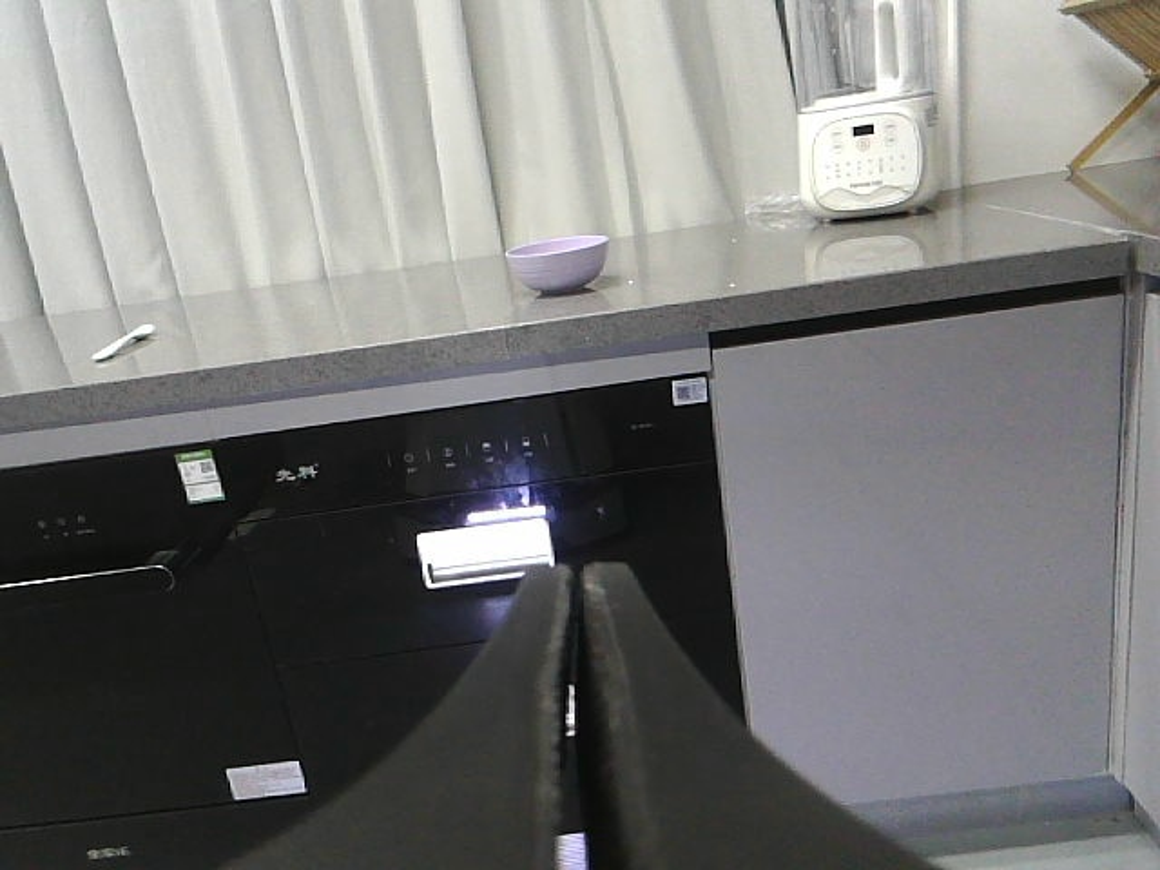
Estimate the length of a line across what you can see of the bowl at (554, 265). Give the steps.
Real size ≈ 11.2 cm
Edges: (513, 270), (603, 260)
Size in the image = √((603 - 513)² + (270 - 260)²) = 91 px
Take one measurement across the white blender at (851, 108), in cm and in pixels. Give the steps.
Real size ≈ 18.9 cm
Edges: (797, 110), (935, 105)
Size in the image = √((935 - 797)² + (110 - 105)²) = 138 px
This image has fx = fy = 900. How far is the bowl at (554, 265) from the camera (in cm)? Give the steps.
Depth = focal length × real size / size in the image = 900 × 11.2 / 91 = 110.8 cm
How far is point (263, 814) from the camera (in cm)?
122.8
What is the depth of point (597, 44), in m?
1.54
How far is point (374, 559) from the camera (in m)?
1.11
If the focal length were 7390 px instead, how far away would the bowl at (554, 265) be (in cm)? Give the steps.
Depth = focal length × real size / size in the image = 7390 × 11.2 / 91 = 909.5 cm
